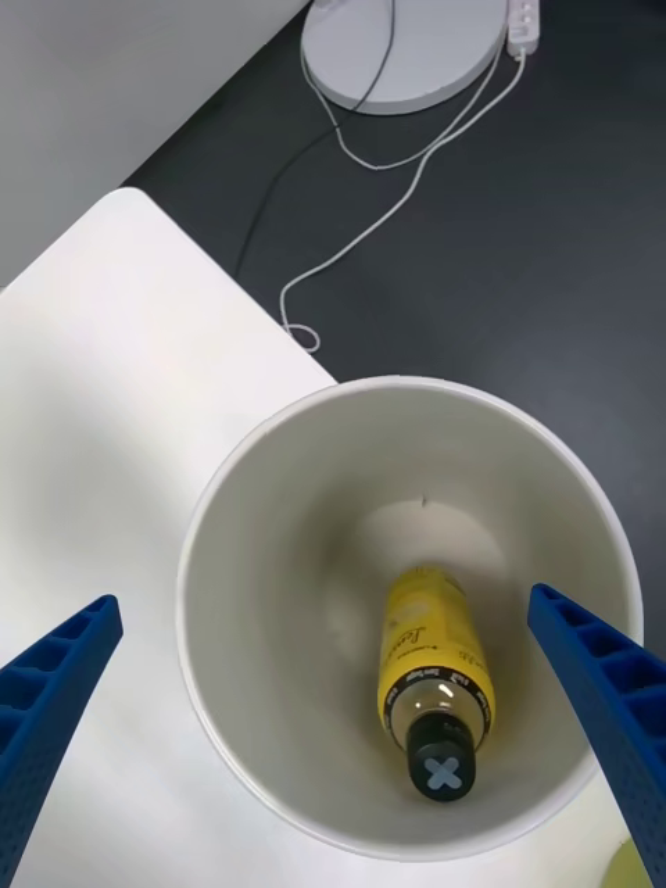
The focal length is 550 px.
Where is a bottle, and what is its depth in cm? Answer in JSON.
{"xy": [436, 688], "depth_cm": 27.1}
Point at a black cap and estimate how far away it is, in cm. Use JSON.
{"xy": [440, 756], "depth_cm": 23.9}
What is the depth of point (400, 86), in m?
1.471
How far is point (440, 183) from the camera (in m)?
1.420
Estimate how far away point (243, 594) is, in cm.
32.3
